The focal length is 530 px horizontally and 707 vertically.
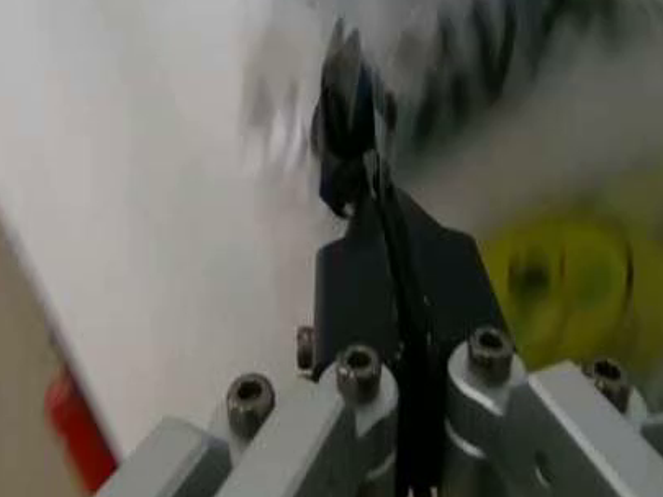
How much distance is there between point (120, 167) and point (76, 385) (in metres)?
0.475

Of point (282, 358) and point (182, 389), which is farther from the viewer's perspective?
point (182, 389)

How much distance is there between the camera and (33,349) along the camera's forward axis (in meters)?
1.871

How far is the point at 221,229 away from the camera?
0.465m

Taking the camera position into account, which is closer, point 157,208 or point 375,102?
point 375,102

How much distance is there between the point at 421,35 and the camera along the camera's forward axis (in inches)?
9.49

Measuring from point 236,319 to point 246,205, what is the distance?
0.349ft

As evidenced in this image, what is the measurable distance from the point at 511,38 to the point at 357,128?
0.073 m

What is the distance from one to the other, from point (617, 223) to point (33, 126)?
68.4cm

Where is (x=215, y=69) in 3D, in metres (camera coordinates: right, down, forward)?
(-0.089, -0.102, 0.398)

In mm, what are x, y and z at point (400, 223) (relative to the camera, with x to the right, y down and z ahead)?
(17, -5, 129)

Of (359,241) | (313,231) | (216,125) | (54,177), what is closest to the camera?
(359,241)

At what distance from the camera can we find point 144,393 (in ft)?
2.390

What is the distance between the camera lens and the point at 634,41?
20.4cm

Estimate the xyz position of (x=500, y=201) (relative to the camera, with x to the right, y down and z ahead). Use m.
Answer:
(0.077, -0.016, 0.243)

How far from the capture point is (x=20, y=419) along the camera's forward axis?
5.918 ft

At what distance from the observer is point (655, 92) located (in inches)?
8.07

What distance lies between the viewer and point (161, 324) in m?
0.617

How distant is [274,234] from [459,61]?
0.217 m

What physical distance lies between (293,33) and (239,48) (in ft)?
0.188

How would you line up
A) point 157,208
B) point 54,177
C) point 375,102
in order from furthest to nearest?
point 54,177, point 157,208, point 375,102

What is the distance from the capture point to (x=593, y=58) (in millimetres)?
214
